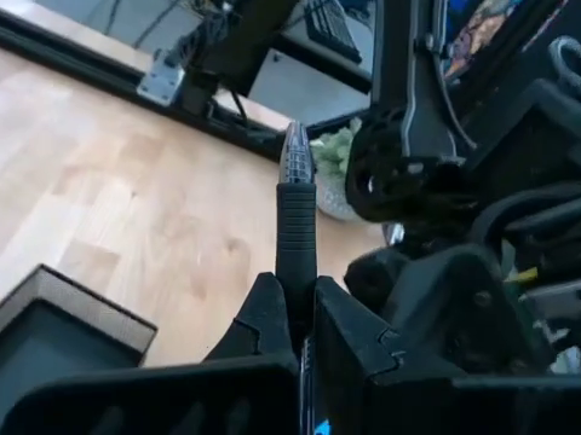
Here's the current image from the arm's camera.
### What's the z-distance of the dark pen at (294, 230) from the camera?
About 10.2 cm.

### Please report the distance between the lens and the spot at (46, 284).
About 29.7 cm.

### The spot at (109, 236) vs the spot at (172, 351): is the first one nearer the camera?
No.

### Distance from the dark pen at (294, 230) to the spot at (427, 244)?
About 10.7 cm.

### Compared to the spot at (427, 244), how much farther from the lens is the spot at (99, 244)?
About 19.2 cm.

### Could you estimate how far the spot at (299, 29) is from the camera?
About 101.3 cm.

### What's the camera depth reading for the spot at (436, 41)?
About 27.5 cm.

